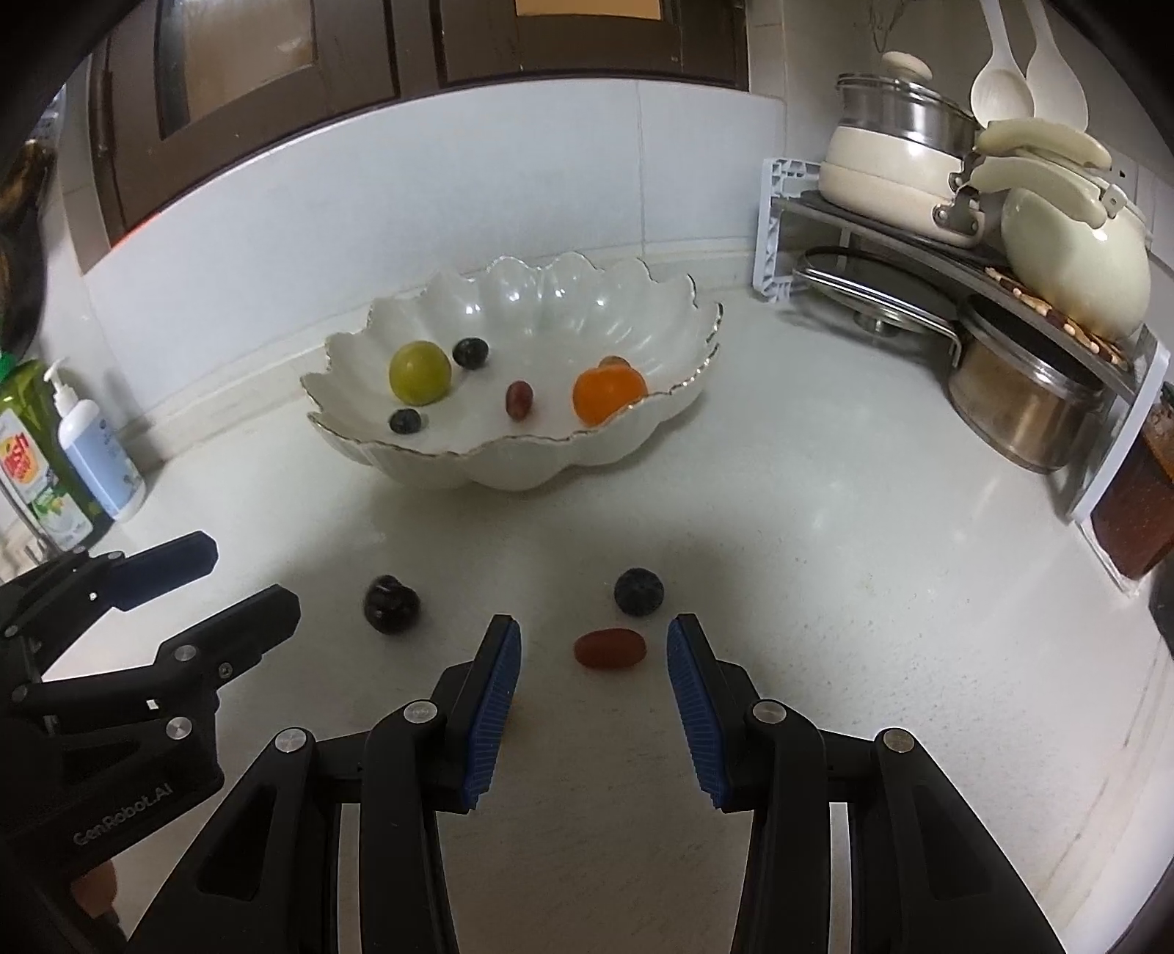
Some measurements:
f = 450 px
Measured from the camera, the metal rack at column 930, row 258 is 23.8 centimeters away.
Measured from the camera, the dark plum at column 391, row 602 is 18.8 centimeters away.
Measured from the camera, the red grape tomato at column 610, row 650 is 17.9 centimeters away.
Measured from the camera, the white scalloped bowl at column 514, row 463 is 19.9 centimeters away.
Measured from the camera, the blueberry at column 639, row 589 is 19.7 centimeters away.
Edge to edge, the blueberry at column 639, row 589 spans 2.3 centimeters.
